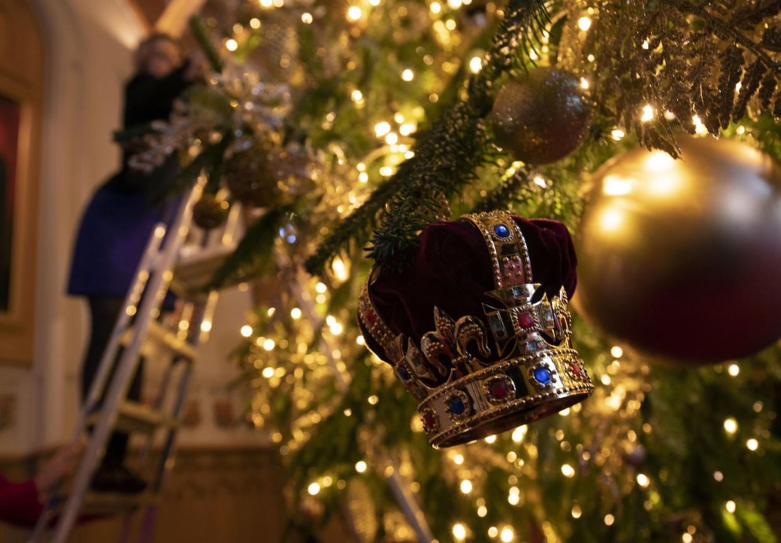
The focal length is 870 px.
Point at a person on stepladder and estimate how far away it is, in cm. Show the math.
Position in the image: (127, 227)
Opposite edges: (93, 486), (158, 34)
Size in pixels = sqrt((158 - 93)^2 + (486 - 34)^2) = 457 px
True size: about 168.2 cm
Distance = focal length * true size / size in pixels = 870 * 168.2 / 457 = 320.2 cm
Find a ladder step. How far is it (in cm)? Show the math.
Position in the image: (109, 503)
Opposite edges: (53, 510), (155, 498)
Size in pixels = sqrt((155 - 53)^2 + (510 - 498)^2) = 103 px
True size: about 33.5 cm
Distance = focal length * true size / size in pixels = 870 * 33.5 / 103 = 283.0 cm
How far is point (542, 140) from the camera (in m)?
1.738
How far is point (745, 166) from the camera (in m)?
1.798
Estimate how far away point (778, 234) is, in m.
1.760
